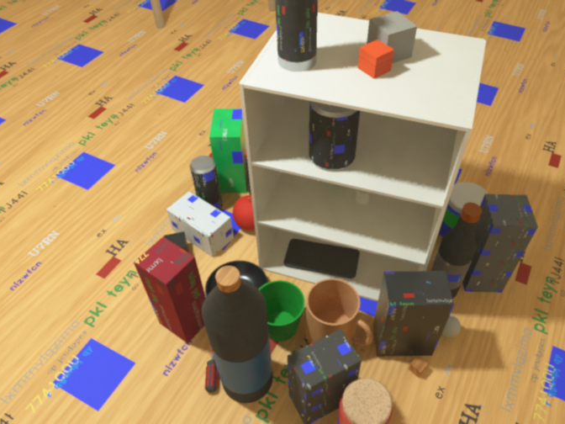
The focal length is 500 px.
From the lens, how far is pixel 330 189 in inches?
37.52

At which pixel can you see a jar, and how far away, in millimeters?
(365, 403), 712 millimeters

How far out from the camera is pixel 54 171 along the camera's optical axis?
122.6cm

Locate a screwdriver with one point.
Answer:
[211, 375]

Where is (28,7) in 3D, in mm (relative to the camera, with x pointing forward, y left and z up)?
(1770, 875, 702)

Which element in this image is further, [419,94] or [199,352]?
[199,352]

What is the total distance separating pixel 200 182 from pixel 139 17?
0.948m

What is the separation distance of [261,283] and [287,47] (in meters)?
0.472

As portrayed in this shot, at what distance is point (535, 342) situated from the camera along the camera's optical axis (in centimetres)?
89.4

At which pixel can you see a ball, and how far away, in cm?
(451, 326), 88.1 cm

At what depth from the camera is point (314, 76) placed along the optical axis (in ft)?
2.288

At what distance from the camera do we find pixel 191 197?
1063 mm

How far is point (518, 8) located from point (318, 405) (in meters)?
1.557

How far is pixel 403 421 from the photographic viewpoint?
0.812 meters

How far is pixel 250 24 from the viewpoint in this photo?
1.665 metres

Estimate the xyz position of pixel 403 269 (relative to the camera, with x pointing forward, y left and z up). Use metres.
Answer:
(1.002, -0.242, -0.115)

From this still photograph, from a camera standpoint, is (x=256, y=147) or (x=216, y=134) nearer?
(x=256, y=147)

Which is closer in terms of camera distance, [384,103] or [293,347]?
[384,103]

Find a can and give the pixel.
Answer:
(206, 180)

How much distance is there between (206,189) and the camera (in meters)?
1.056

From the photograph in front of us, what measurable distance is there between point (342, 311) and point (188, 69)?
0.913m
